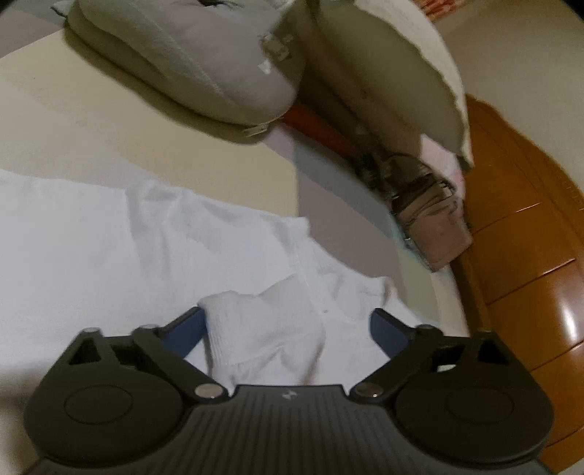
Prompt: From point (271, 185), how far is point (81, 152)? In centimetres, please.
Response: 18.0

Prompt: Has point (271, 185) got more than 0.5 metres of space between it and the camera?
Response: Nope

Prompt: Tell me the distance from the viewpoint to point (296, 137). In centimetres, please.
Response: 37.5

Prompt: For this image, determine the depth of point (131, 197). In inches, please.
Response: 5.9

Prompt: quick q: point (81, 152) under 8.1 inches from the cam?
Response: Yep

